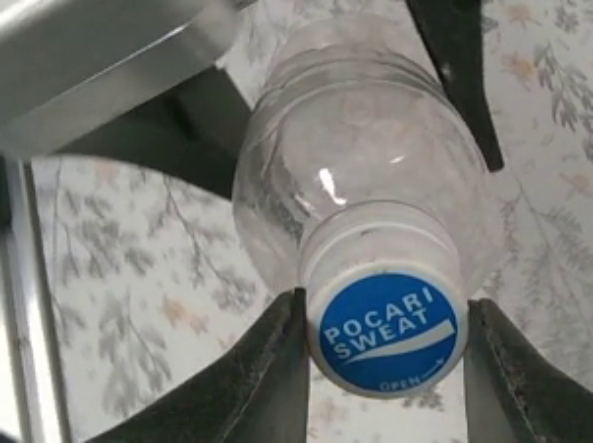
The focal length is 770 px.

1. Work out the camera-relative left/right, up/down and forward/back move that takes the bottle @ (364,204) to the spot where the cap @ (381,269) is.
Right: 4 millimeters, then down: 12 millimeters, then back: 23 millimeters.
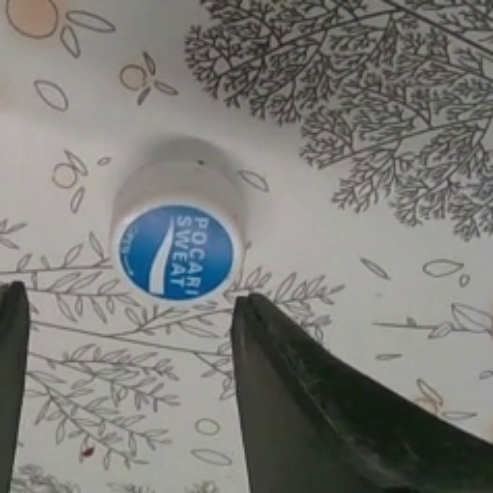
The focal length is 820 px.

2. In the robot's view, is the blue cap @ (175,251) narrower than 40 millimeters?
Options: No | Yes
Yes
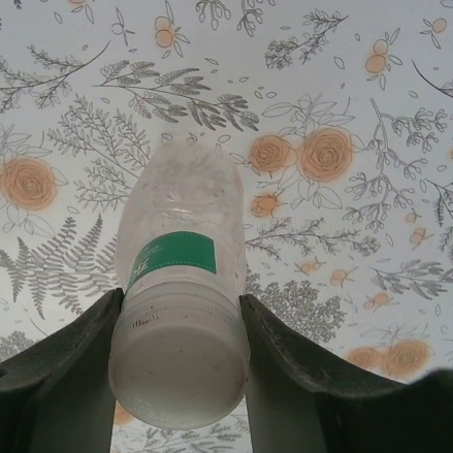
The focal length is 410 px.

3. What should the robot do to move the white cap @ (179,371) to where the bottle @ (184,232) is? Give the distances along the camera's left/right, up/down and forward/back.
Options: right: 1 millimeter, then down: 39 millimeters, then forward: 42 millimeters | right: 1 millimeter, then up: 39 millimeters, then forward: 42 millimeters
right: 1 millimeter, then up: 39 millimeters, then forward: 42 millimeters
